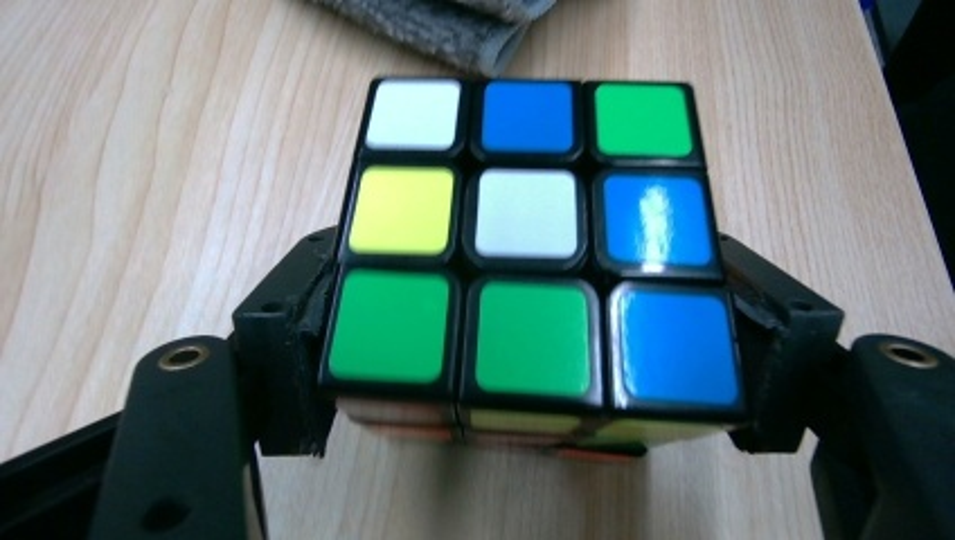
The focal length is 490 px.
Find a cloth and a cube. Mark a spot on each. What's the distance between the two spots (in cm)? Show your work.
Cloth: at (451, 23), depth ~ 14.4 cm
Cube: at (530, 226), depth ~ 7.4 cm
Offset across the image ~ 6.8 cm
Depth offset = 14.4 - 7.4 = 7.0 cm
Straight-line distance = sqrt(offset across the image**2 + depth offset**2) = sqrt(6.8**2 + 7.0**2) = 9.8 cm
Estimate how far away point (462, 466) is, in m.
0.111
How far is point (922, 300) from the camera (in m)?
0.125
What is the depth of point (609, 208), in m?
0.075
